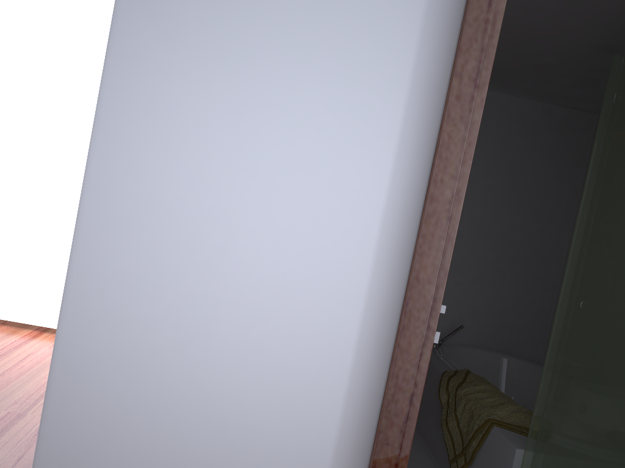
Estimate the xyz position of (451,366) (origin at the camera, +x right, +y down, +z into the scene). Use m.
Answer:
(0.85, 0.81, 3.30)

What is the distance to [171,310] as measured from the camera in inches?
47.0

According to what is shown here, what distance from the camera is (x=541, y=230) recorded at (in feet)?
13.1

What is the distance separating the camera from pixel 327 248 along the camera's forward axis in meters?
1.21

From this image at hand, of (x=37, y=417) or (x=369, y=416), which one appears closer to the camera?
(x=369, y=416)

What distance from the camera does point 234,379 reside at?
121cm

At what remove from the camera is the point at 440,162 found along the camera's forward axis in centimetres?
116

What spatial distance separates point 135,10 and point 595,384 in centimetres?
185

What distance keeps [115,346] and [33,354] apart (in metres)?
2.61

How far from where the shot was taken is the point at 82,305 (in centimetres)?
118

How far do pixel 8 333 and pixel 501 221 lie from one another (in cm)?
356

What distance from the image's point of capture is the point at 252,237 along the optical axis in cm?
120

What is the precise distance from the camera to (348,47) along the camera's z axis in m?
1.18

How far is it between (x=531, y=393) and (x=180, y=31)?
344 cm

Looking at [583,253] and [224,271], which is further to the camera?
[583,253]

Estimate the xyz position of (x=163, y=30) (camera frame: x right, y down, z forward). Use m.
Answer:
(-0.32, -0.43, 1.15)

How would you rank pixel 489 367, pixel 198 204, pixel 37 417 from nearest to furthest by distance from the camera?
pixel 198 204 → pixel 37 417 → pixel 489 367

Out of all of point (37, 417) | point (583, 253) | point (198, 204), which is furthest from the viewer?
point (37, 417)

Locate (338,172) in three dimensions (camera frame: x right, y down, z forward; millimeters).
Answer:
(58, -137, 1201)

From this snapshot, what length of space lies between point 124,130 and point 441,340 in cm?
311

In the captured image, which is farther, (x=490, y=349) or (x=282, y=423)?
(x=490, y=349)

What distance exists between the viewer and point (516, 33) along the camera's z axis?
2745 mm

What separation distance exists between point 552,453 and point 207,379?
60.0 inches
